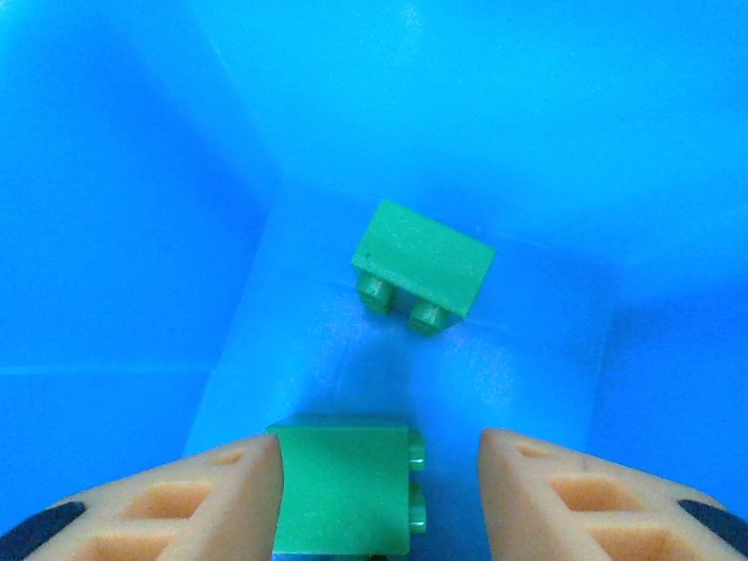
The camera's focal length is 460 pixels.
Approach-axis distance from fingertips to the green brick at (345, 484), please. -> 1.5 cm
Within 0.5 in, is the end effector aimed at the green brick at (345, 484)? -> no
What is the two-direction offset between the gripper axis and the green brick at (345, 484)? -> left 0.9 cm, then down 2.6 cm
